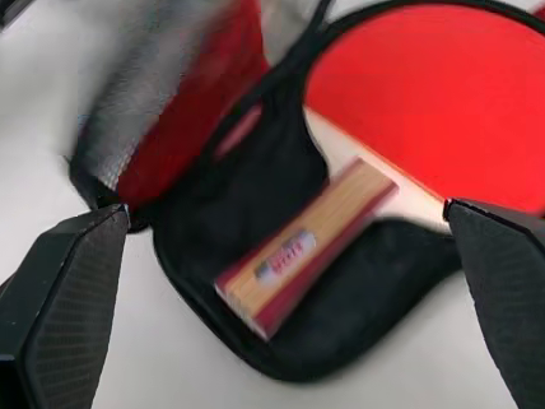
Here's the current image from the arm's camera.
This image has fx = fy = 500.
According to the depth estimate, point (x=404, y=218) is 25.8 centimetres from the camera.
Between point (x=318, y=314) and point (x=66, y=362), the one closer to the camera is point (x=66, y=362).
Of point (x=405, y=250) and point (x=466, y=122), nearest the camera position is point (x=405, y=250).
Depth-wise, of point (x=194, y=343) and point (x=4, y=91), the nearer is point (x=194, y=343).
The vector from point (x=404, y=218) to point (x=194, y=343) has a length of 11.9 centimetres.
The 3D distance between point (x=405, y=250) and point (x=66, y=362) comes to 20.2 centimetres.
